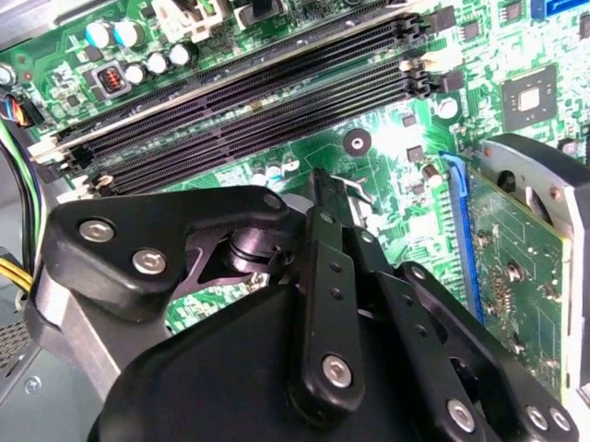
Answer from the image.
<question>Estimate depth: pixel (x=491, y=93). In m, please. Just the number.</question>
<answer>0.148</answer>
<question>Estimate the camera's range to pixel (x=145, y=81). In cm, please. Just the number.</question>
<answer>13.1</answer>
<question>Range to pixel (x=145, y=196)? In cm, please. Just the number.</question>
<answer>8.9</answer>
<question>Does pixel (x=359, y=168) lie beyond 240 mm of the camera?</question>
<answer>no</answer>
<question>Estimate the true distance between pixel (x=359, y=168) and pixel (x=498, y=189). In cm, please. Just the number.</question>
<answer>5.7</answer>
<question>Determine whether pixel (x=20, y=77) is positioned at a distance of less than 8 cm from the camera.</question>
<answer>no</answer>
